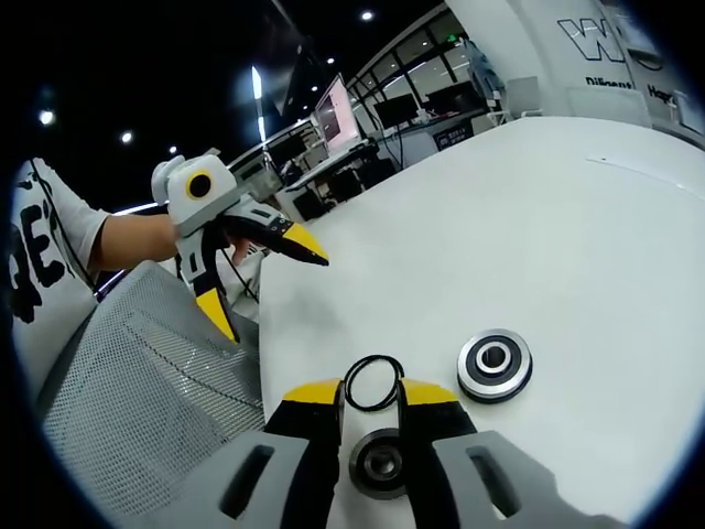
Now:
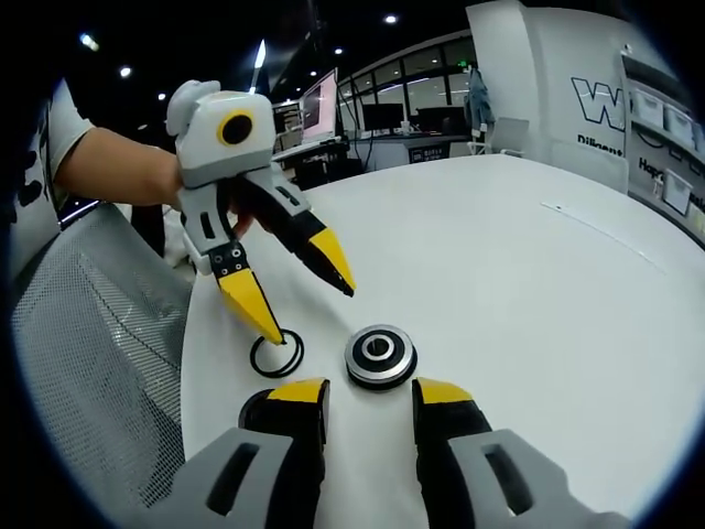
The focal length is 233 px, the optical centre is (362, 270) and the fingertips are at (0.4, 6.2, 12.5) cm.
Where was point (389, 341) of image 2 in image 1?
[504, 347]
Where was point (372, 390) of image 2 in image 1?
[489, 404]
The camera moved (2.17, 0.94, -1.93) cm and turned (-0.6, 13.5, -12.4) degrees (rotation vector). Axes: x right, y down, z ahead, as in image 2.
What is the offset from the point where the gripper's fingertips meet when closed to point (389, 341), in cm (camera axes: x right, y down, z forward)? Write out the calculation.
In image 1: (504, 347)
Lens distortion: too large to triangulate
Estimated depth ≈ 13.6 cm
Right of the camera ≈ 1.6 cm
Down from the camera ≈ 4.3 cm
Offset = (right, down, depth) - fingertips = (1.6, 4.3, 13.6) - (0.4, 6.2, 12.5) = (1.2, -1.9, 1.1) cm
Is that point where the fingertips would close? no
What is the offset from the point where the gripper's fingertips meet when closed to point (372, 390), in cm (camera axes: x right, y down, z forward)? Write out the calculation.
In image 1: (489, 404)
Lens distortion: too large to triangulate
Estimated depth ≈ 13.0 cm
Right of the camera ≈ 0.6 cm
Down from the camera ≈ 7.4 cm
Offset = (right, down, depth) - fingertips = (0.6, 7.4, 13.0) - (0.4, 6.2, 12.5) = (0.2, 1.2, 0.5) cm
Is that point where the fingertips would close? maybe
